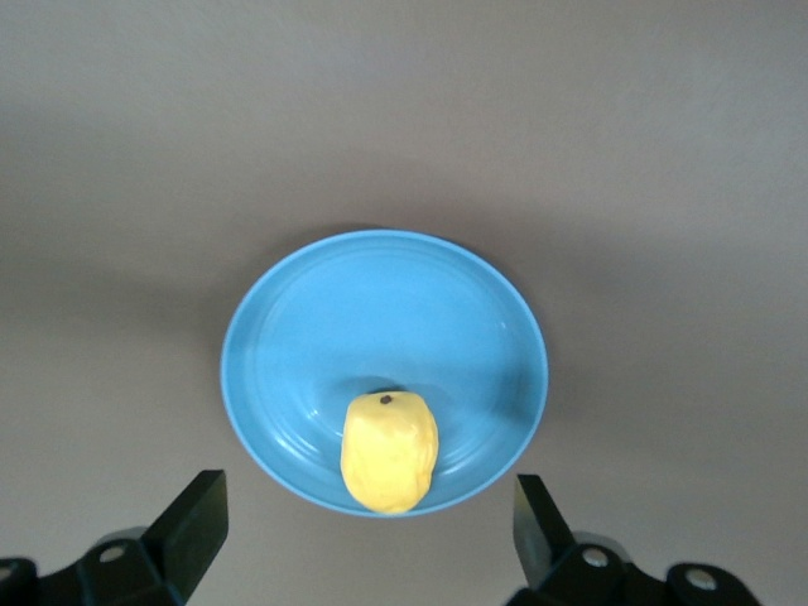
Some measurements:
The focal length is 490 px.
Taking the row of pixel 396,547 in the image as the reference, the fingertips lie above it.
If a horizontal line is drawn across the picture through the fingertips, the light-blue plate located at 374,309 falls above it.
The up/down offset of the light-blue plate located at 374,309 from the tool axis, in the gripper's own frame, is 4.0 centimetres up.
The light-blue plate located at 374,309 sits 15.0 centimetres from the gripper's fingertips.
